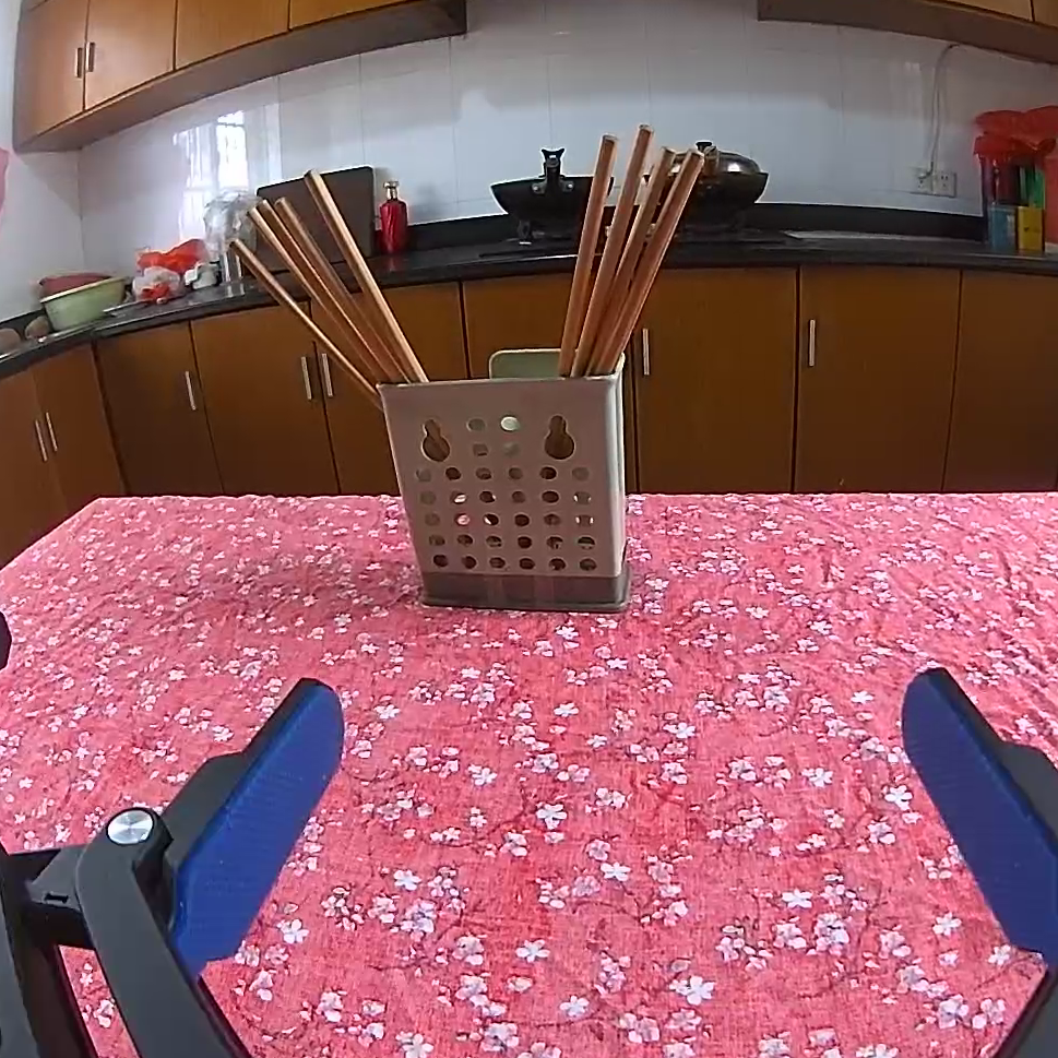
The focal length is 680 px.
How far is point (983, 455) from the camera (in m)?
1.58
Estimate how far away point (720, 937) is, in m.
0.20
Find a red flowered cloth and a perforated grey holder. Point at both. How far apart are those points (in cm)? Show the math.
Red flowered cloth: pixel (622, 907), depth ~ 21.0 cm
Perforated grey holder: pixel (507, 464), depth ~ 36.1 cm
Gap across the image ~ 17.6 cm
Depth gap = 36.1 - 21.0 = 15.1 cm
Distance = sqrt(gap across the image**2 + depth gap**2) = sqrt(17.6**2 + 15.1**2) = 23.2 cm
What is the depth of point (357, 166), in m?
1.81
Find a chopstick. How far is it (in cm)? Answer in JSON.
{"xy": [580, 297], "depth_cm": 30.4}
